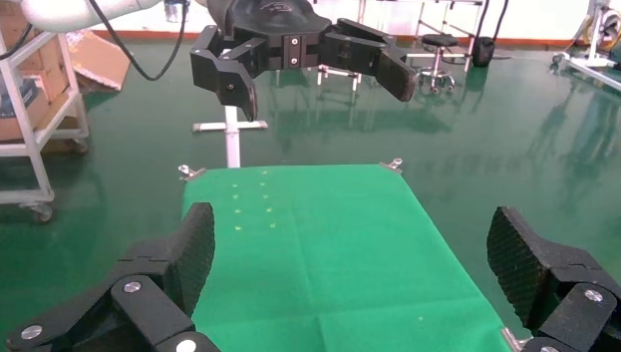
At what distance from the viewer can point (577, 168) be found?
2.494 m

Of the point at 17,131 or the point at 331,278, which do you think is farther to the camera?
the point at 17,131

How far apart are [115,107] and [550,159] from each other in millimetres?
2771

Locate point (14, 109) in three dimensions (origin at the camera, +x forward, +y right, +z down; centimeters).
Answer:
(155.1, -102.9, -23.1)

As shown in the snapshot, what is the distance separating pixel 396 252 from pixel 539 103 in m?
2.983

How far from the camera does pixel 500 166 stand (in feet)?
8.279

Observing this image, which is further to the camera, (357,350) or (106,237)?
(106,237)

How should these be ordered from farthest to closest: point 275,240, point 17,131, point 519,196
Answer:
1. point 519,196
2. point 17,131
3. point 275,240

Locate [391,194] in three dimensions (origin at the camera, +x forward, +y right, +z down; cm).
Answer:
(109.2, 20.5, 4.9)

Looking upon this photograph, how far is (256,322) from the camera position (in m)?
0.769

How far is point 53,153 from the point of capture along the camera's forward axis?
236.2cm

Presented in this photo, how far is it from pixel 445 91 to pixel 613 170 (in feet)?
4.692

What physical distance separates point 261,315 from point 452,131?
2.451 m

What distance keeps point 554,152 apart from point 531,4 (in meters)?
2.169

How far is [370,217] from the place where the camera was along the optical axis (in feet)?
3.330

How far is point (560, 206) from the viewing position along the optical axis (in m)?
2.180

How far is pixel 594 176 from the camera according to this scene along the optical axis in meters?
2.419

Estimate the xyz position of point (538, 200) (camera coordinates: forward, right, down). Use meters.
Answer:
(2.218, 1.195, 0.131)

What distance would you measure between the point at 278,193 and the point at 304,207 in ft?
0.307

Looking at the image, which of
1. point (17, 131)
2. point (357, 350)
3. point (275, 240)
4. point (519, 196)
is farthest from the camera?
point (519, 196)

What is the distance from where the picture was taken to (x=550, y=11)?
418.6cm

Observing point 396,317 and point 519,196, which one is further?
point 519,196

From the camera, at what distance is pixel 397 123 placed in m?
3.047
